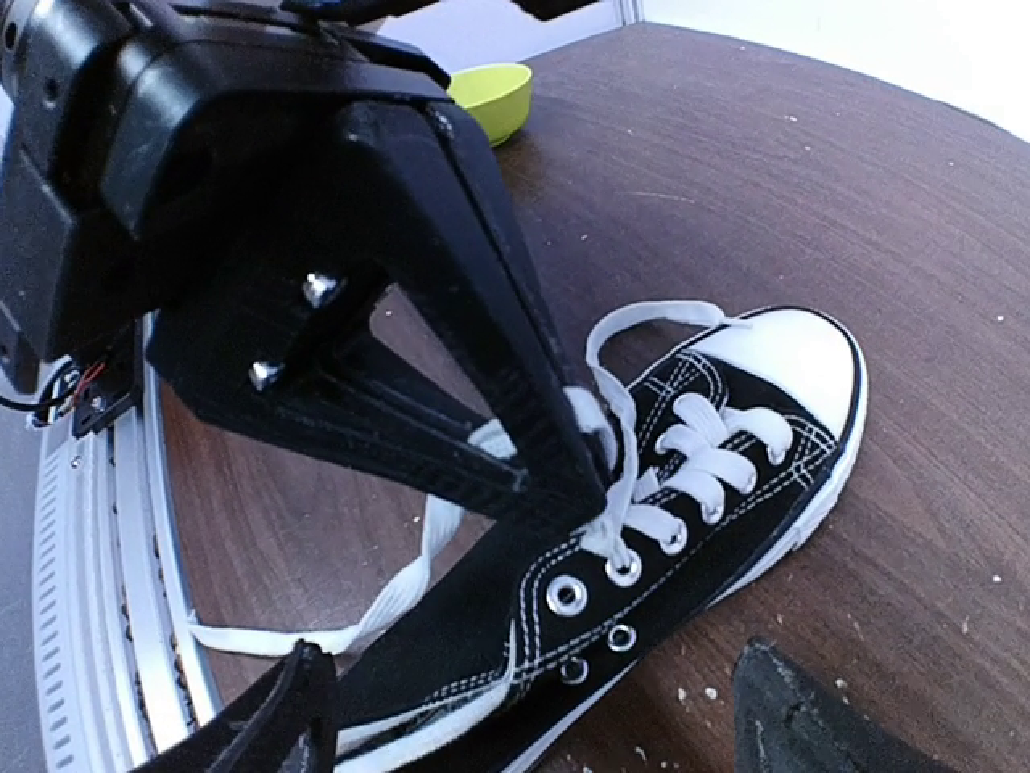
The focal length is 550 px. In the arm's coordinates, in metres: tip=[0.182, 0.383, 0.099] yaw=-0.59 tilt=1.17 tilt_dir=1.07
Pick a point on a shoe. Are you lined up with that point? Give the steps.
Shoe: pixel (734, 446)
Going straight down, the gripper lands at: (578, 718)
Offset right in the image ≈ 0.056 m
Offset up in the image ≈ 0.069 m
Image right, in the arm's axes = (cos(yaw), sin(yaw)) = (cos(-0.59), sin(-0.59)) = (0.831, -0.556)
Image up, in the arm's axes = (-sin(yaw), cos(yaw)) = (0.556, 0.831)
Move = offset right × image right + offset up × image up = 0.056 × (0.831, -0.556) + 0.069 × (0.556, 0.831) = (0.085, 0.026) m
New position = tip + move = (0.182, 0.383) + (0.085, 0.026) = (0.267, 0.409) m
Distance to move = √(0.085² + 0.026²) = 0.089 m
Lined up (within 0.02 m)? 0.089 ≥ 0.02, so no
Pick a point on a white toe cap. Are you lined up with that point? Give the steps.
White toe cap: pixel (792, 347)
Going straight down, the gripper lands at: (578, 718)
Offset right in the image ≈ 0.091 m
Offset up in the image ≈ 0.114 m
Image right, in the arm's axes = (cos(yaw), sin(yaw)) = (cos(-0.59), sin(-0.59)) = (0.831, -0.556)
Image up, in the arm's axes = (-sin(yaw), cos(yaw)) = (0.556, 0.831)
Move = offset right × image right + offset up × image up = 0.091 × (0.831, -0.556) + 0.114 × (0.556, 0.831) = (0.139, 0.044) m
New position = tip + move = (0.182, 0.383) + (0.139, 0.044) = (0.321, 0.427) m
Distance to move = √(0.139² + 0.044²) = 0.146 m
Lined up (within 0.02 m)? 0.146 ≥ 0.02, so no
